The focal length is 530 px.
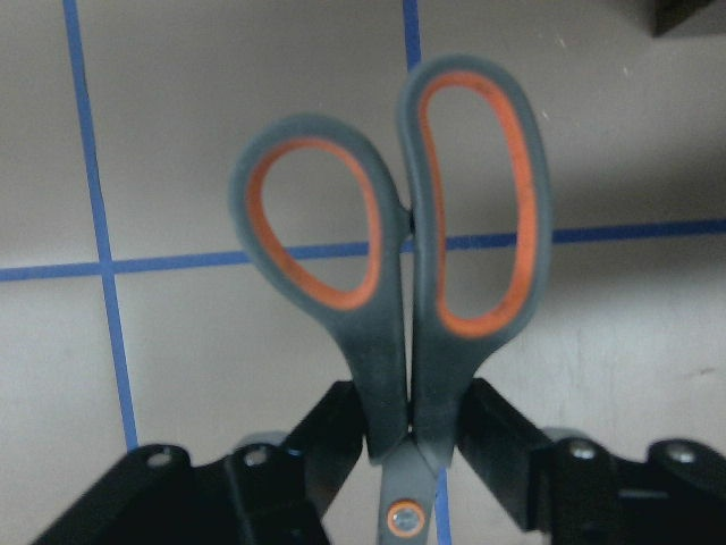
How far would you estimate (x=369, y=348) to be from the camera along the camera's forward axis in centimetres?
12.9

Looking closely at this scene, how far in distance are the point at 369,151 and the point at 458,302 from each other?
0.247 meters

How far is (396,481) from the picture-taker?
139mm

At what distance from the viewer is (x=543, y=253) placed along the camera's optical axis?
0.464ft

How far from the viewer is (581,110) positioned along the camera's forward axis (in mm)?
341

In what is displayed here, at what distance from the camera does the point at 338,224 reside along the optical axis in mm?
360

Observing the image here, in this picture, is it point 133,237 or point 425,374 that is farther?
point 133,237

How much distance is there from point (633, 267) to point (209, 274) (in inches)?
11.36

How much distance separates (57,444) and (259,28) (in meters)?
0.334

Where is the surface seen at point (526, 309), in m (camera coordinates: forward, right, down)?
(0.136, 0.040, 0.010)

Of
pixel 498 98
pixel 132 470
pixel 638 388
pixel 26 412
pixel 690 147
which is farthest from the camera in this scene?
pixel 26 412

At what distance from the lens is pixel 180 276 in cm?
37.1

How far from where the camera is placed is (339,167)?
354 millimetres

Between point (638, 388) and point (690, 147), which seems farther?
point (638, 388)

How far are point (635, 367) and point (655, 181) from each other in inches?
4.96

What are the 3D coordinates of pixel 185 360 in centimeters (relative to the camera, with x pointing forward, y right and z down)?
(38.0, -13.4, 6.4)

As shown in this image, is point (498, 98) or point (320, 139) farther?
point (498, 98)

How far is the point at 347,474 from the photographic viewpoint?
5.02 inches

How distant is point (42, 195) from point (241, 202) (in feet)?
1.007

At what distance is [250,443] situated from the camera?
107 mm

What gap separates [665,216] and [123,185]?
0.364 m

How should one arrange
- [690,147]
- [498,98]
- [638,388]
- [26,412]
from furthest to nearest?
[26,412] > [638,388] > [690,147] > [498,98]

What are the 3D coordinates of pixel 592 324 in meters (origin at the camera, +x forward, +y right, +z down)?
(0.361, 0.150, 0.036)
